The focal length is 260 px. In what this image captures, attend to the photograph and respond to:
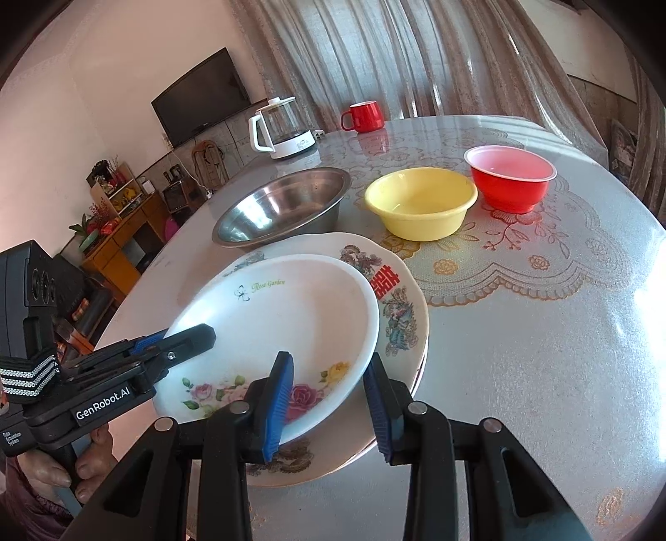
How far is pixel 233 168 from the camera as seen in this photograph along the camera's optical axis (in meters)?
2.06

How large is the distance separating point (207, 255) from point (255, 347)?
0.26 m

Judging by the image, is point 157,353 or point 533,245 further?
point 533,245

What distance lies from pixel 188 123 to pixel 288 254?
242.9 centimetres

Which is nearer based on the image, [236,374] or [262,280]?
[236,374]

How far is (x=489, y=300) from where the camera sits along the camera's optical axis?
0.17 metres

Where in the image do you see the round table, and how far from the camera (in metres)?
(541, 353), 0.123 metres

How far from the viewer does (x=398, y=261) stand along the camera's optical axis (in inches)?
6.49

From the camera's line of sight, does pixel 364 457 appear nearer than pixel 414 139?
Yes

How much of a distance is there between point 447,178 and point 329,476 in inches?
11.45

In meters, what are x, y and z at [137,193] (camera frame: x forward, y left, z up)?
(2.326, 2.323, 1.193)

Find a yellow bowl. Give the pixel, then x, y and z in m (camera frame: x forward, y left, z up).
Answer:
[421,199], at (0.268, -0.108, 0.105)

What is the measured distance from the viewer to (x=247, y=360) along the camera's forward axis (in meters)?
0.17

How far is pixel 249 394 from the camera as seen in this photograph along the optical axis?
8.8 cm

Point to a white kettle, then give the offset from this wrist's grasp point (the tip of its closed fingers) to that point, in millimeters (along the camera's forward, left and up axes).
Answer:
(283, 125), offset (445, 118, 478)

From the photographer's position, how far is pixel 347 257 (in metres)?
0.19

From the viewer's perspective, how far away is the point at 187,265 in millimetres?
368

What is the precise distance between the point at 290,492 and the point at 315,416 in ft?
0.24

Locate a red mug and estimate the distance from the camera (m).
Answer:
[364, 116], 0.576 m

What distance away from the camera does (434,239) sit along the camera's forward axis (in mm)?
223

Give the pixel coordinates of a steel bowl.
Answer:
[287,204]

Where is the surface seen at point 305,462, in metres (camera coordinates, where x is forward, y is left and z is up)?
(0.097, 0.010, -0.078)

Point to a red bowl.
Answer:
(510,175)
